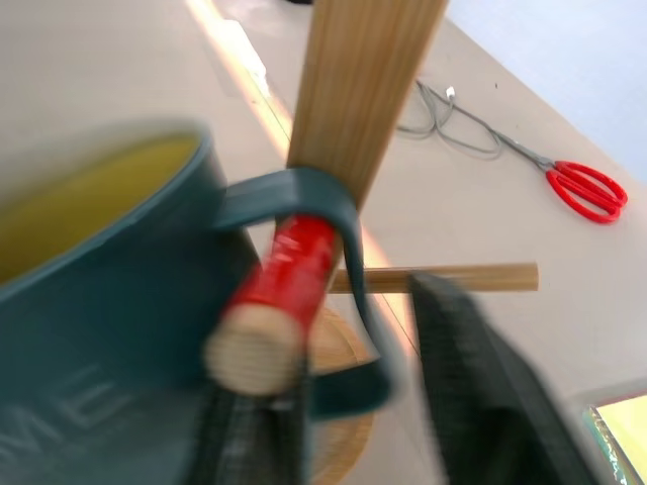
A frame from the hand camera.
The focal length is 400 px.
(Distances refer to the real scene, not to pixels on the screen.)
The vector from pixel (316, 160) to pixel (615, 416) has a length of 26.3 cm.
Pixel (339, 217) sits 7.7 cm from the camera.
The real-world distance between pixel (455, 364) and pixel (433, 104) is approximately 43.0 cm.
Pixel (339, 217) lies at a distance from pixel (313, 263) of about 1.2 cm.
